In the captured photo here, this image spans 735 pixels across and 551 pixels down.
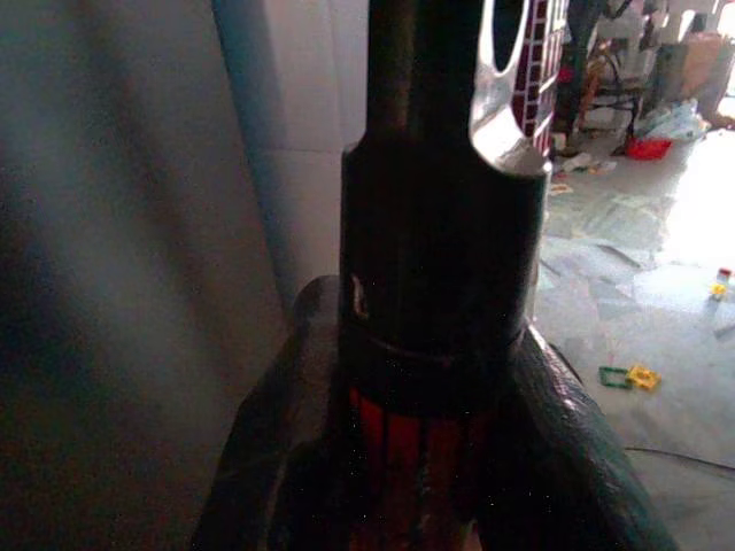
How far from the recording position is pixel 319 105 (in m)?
0.64

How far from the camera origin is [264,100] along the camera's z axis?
2.235ft

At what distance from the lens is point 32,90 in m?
0.36

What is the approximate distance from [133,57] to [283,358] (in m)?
0.47

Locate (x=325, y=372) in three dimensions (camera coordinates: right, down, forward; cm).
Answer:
(-0.6, 1.3, 6.4)

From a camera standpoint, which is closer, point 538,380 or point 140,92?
point 538,380

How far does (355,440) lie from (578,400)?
3.0cm

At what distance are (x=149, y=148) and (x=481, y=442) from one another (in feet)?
1.61

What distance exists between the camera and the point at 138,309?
48.7cm

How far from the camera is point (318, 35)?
1.934ft

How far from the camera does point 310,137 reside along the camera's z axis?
670mm

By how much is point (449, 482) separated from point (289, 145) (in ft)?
2.24

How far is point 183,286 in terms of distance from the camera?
21.17 inches

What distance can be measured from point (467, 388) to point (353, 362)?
1.5 centimetres

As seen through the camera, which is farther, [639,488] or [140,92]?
[140,92]

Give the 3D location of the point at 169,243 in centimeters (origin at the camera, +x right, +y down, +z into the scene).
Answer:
(-21.8, -3.3, 51.0)

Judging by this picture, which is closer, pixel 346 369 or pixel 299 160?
pixel 346 369

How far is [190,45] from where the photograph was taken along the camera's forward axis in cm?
49.3

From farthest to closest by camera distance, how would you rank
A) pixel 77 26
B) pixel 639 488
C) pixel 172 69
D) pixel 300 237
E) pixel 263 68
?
1. pixel 300 237
2. pixel 263 68
3. pixel 172 69
4. pixel 77 26
5. pixel 639 488

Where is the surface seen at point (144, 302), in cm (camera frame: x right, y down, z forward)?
(-23.7, 3.0, 49.2)

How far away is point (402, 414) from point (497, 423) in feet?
0.04

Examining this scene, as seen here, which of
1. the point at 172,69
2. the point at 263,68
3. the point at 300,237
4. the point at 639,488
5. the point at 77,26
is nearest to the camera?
the point at 639,488

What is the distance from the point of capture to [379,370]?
59 millimetres
